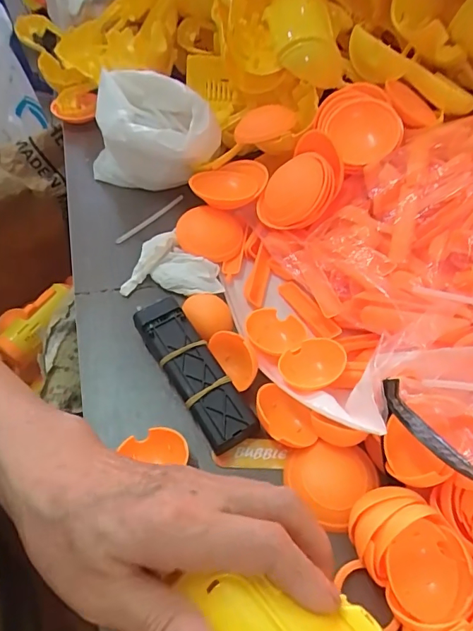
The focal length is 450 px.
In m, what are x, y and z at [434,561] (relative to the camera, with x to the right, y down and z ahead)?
(0.098, 0.121, 0.224)

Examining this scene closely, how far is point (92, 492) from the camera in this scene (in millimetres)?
184

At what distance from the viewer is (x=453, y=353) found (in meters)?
0.257

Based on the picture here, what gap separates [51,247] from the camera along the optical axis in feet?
2.655

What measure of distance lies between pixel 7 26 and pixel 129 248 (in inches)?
47.84

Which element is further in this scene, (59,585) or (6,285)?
(6,285)

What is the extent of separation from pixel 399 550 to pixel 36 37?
65.0cm

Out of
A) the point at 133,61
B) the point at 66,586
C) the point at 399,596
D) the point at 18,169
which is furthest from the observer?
the point at 18,169

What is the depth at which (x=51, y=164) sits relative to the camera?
71.7 cm

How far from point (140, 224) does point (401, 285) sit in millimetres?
217

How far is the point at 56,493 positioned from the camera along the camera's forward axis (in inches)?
7.26

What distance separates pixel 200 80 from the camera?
44.9 cm

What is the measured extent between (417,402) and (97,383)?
0.655ft

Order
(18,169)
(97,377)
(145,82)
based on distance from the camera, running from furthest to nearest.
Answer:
(18,169)
(145,82)
(97,377)

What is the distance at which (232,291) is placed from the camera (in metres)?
0.348

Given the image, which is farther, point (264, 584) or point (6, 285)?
point (6, 285)

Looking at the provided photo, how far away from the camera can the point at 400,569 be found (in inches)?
8.85

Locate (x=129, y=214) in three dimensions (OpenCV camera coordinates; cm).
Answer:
(-9.5, -9.0, 40.1)

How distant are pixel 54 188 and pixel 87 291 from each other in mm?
445

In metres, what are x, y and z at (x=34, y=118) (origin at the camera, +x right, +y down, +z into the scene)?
(-0.623, -0.608, 1.402)

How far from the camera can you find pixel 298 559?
17.8cm

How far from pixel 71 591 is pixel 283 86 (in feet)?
1.305
